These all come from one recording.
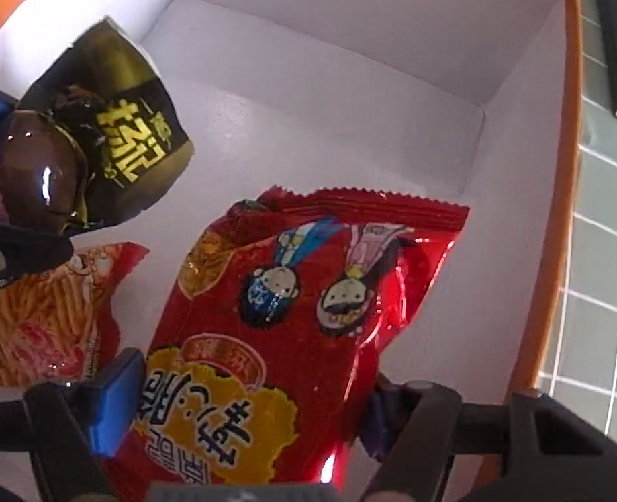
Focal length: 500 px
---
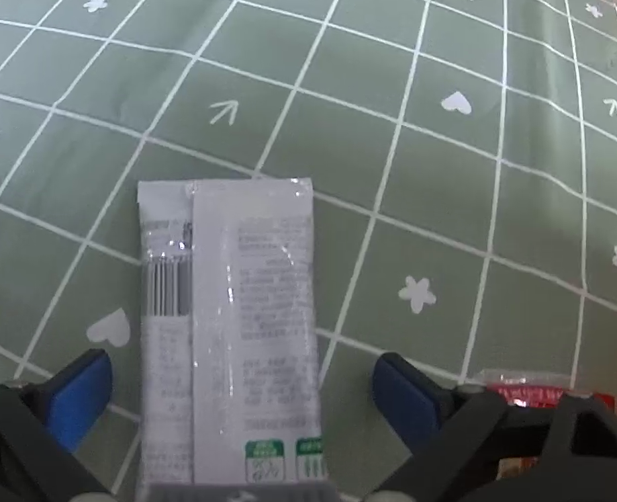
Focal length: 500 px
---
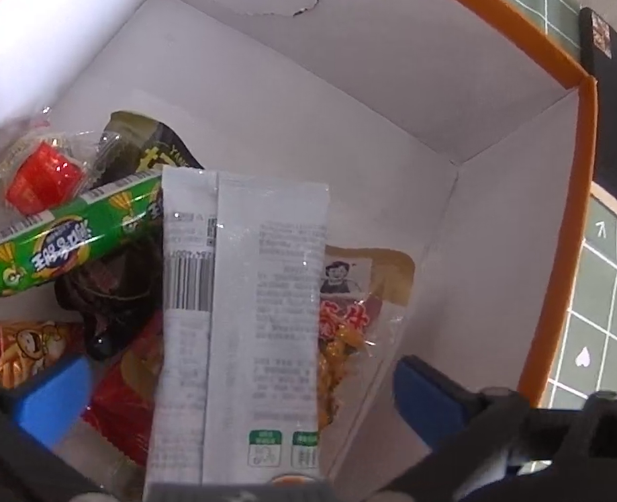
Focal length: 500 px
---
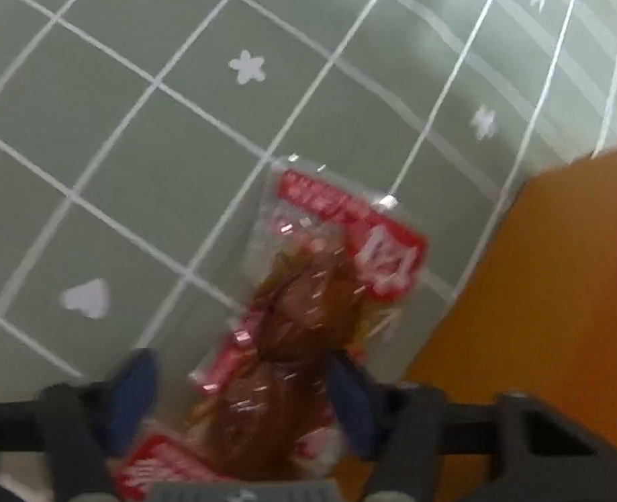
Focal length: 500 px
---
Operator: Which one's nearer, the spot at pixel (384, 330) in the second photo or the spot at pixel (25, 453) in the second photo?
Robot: Pretty sure it's the spot at pixel (25, 453) in the second photo.
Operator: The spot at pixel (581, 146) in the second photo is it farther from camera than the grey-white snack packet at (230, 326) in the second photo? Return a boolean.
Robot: true
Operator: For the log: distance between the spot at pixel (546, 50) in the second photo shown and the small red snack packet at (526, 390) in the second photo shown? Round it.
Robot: That's roughly 19 centimetres.
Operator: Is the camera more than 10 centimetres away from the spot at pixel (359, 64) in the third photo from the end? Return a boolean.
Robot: true
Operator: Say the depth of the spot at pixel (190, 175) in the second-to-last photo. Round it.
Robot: The spot at pixel (190, 175) in the second-to-last photo sits about 18 centimetres away.
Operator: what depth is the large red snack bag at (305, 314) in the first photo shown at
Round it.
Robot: I'd estimate 12 centimetres.
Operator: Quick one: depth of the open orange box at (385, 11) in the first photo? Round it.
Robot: 25 centimetres, roughly.
